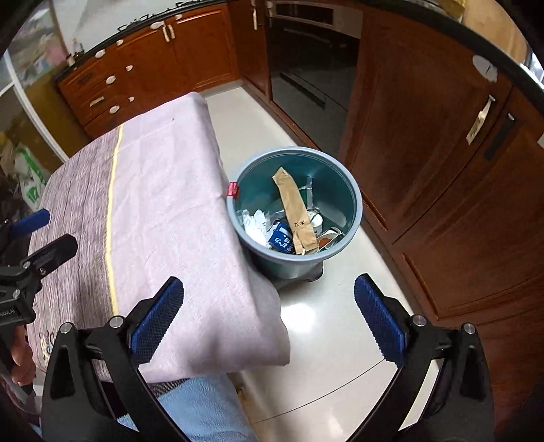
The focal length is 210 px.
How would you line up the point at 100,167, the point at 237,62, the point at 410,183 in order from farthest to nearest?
the point at 237,62, the point at 410,183, the point at 100,167

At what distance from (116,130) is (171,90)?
3.295ft

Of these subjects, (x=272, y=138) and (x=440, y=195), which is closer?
(x=440, y=195)

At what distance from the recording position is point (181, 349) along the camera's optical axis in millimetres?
191

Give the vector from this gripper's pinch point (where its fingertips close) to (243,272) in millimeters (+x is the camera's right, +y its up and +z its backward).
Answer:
(-31, -26, -111)

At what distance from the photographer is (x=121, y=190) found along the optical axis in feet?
1.03

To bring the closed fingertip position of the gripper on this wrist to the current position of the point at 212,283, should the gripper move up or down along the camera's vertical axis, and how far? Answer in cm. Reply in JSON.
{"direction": "down", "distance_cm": 3.8}

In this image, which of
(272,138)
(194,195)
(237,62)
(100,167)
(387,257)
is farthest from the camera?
(237,62)

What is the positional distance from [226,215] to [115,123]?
4.883 feet

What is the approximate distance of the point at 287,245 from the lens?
40.7 cm

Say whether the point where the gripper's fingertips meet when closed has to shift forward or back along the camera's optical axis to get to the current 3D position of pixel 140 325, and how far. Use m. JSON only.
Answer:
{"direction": "back", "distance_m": 0.066}

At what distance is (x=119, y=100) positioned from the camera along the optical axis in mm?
974

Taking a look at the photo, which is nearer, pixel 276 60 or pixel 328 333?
pixel 328 333

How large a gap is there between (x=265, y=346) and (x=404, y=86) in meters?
0.54

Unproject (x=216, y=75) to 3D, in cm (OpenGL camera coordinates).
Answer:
(-37.4, 102.7, -120.9)

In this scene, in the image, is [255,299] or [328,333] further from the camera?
[328,333]

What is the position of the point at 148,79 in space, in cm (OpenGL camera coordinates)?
(-79.5, 92.9, -97.9)

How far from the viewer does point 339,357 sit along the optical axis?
1.817 ft

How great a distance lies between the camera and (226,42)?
100.1 centimetres

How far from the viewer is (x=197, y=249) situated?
0.825ft

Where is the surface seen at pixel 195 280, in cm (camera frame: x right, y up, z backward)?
(-8.8, -7.3, -23.2)

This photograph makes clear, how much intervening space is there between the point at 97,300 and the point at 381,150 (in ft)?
2.32

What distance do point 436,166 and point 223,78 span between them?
1460mm

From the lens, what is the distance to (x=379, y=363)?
1.698 ft

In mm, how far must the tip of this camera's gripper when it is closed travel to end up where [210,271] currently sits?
131

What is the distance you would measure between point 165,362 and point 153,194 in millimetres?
249

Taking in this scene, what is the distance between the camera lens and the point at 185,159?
331 mm
